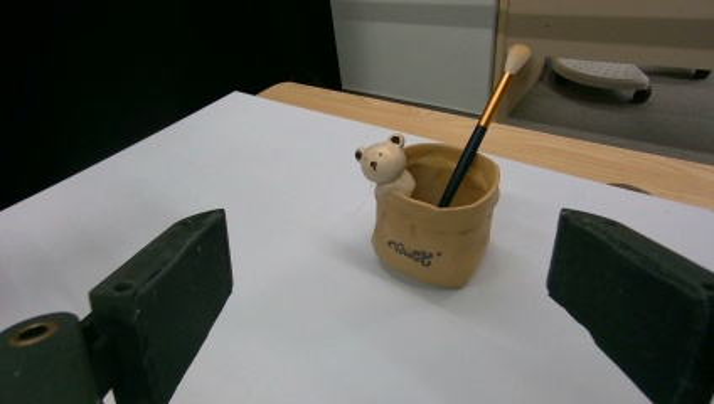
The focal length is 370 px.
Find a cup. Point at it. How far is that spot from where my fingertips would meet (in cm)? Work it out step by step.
Where the fingertips would meet: pixel (385, 223), depth ~ 11.2 cm
Cup: pixel (430, 239), depth ~ 22.4 cm
Ahead = object depth - fingertip depth = 22.4 - 11.2 = 11.2 cm
Right of the fingertips ~ 3.6 cm
Down from the fingertips ~ 1.7 cm
Total distance = sqrt(ahead**2 + right**2 + down**2) = sqrt(11.2**2 + 3.6**2 + 1.7**2) = 11.9 cm
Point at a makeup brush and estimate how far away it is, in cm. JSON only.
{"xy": [519, 53], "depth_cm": 21.9}
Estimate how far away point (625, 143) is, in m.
1.334
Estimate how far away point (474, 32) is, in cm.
132.3
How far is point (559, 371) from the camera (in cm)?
20.2
